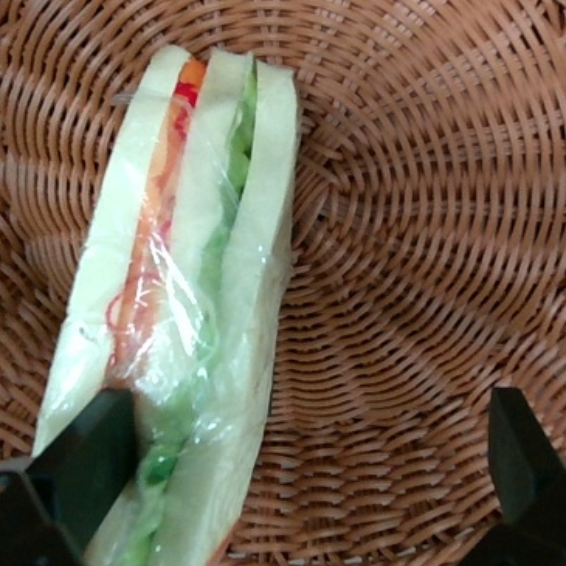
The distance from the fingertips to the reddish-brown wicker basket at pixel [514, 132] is 10.9 cm.
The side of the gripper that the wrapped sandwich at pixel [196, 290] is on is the left.
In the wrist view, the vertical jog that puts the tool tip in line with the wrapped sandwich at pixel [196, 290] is 3.5 cm up.
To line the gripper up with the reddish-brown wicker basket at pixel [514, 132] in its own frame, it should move 6.5 cm right and 6.9 cm up.
